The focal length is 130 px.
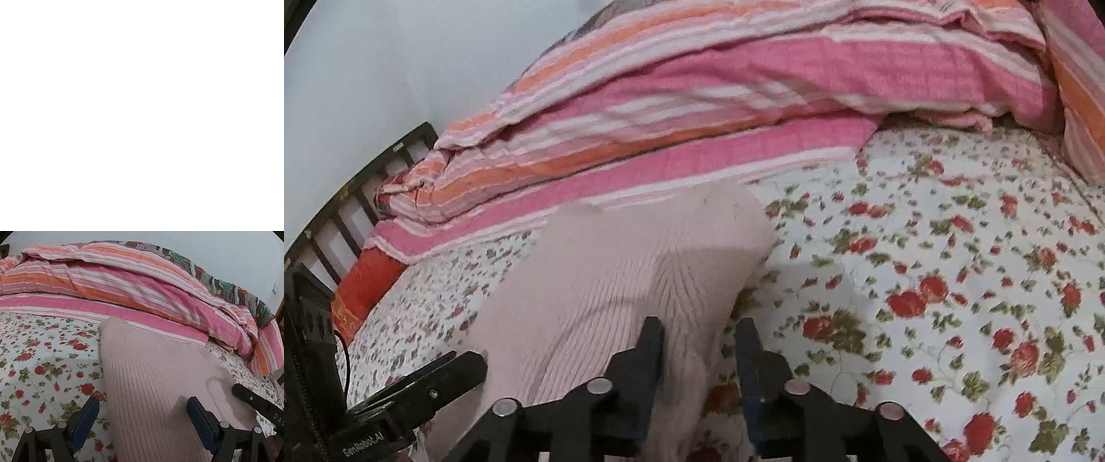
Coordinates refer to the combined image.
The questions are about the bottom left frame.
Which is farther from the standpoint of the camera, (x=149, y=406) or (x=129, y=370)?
(x=129, y=370)

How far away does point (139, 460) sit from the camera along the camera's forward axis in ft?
0.236

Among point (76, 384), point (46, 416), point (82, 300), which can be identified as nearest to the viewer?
point (46, 416)

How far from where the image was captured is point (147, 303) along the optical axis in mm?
375

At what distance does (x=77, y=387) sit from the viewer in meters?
0.148

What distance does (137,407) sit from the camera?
11.0 centimetres

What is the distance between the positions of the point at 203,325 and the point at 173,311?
12.1 centimetres

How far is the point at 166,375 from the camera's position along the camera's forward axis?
5.78 inches

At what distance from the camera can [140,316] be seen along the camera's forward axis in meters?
0.376

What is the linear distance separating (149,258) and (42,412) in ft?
1.484

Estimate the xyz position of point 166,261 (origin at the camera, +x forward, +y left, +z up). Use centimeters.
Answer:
(38.3, -8.4, 30.3)

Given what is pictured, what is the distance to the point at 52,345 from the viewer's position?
19.2 centimetres

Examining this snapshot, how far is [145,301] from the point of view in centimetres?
36.9

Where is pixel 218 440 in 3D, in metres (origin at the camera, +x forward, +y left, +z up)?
(0.053, -0.047, -0.055)

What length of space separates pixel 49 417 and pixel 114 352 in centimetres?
11.9

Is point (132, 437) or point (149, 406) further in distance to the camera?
point (149, 406)

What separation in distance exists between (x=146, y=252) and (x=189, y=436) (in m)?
0.495
